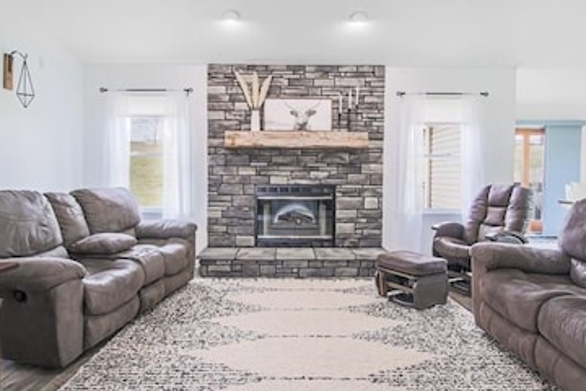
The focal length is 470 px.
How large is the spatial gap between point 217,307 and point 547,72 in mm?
5114

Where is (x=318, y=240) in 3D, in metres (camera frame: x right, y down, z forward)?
(0.30, 0.53, 5.64)

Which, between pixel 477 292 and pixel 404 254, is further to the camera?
pixel 404 254

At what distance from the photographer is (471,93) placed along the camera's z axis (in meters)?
5.61

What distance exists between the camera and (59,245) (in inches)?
136

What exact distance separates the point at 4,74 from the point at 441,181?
465 cm

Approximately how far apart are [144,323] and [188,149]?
8.46 ft

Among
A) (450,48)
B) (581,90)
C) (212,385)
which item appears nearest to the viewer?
(212,385)

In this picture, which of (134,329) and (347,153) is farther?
(347,153)

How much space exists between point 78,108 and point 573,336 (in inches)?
207

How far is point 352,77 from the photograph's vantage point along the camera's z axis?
18.2ft

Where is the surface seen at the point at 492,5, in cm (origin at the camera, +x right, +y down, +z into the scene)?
(178, -170, 421)

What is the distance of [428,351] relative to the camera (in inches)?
112

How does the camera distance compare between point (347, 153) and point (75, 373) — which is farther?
point (347, 153)

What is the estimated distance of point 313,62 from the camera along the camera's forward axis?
5.48 metres

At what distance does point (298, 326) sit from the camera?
3.28m

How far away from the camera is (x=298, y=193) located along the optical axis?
559 centimetres

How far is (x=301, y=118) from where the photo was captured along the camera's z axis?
5484 mm

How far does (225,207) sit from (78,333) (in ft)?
9.89

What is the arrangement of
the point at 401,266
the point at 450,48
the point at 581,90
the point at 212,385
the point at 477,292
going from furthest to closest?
the point at 581,90
the point at 450,48
the point at 401,266
the point at 477,292
the point at 212,385

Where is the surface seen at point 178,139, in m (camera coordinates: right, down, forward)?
(-1.33, -0.65, 5.44)

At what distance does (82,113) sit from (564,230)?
502 cm

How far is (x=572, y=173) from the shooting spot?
828cm
